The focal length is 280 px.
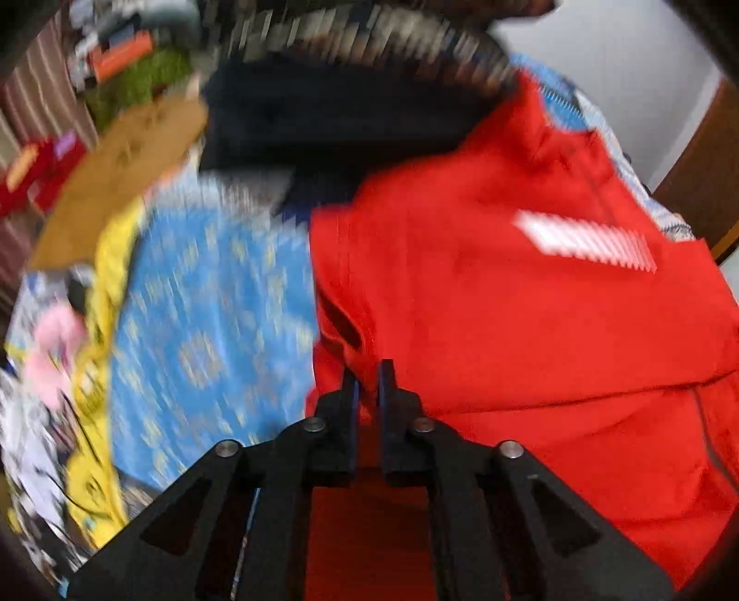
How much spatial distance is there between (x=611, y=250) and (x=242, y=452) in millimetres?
266

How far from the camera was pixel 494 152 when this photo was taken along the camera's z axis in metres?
0.170

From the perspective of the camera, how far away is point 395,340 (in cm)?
12.8

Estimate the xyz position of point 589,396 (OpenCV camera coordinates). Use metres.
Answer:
(0.126, 0.056, 0.119)

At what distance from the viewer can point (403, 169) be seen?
0.179 meters

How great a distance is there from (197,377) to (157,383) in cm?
3.8

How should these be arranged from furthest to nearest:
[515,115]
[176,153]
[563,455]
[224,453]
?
1. [176,153]
2. [515,115]
3. [563,455]
4. [224,453]

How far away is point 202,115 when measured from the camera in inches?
16.11

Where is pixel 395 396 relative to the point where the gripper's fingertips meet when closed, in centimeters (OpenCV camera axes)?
(0.9, -0.1, -3.7)

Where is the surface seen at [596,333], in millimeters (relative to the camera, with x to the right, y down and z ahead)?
(144, 22, 137)

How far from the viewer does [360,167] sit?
0.645 feet

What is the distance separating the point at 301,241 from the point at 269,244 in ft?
0.073

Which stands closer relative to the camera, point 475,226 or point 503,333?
point 503,333

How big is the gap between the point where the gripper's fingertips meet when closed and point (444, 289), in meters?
0.057

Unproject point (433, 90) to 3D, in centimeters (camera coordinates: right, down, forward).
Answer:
(3.5, -11.4, 12.2)

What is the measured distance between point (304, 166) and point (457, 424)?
202 mm

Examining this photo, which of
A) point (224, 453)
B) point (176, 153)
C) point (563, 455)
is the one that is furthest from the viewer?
point (176, 153)

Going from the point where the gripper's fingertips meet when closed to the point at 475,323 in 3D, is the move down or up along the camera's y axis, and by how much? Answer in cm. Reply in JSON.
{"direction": "up", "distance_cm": 2.2}

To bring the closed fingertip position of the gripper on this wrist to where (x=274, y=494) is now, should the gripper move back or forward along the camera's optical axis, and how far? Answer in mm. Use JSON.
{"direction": "back", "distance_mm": 79}

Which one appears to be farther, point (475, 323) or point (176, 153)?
point (176, 153)

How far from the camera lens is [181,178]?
0.188m

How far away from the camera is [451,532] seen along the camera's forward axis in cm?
4.2

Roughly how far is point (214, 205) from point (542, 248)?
0.224 meters

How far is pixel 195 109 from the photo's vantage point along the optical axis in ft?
1.375

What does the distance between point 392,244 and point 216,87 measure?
0.462 feet

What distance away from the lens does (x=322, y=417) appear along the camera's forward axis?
8.1 cm

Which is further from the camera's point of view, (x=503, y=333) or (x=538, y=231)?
(x=538, y=231)
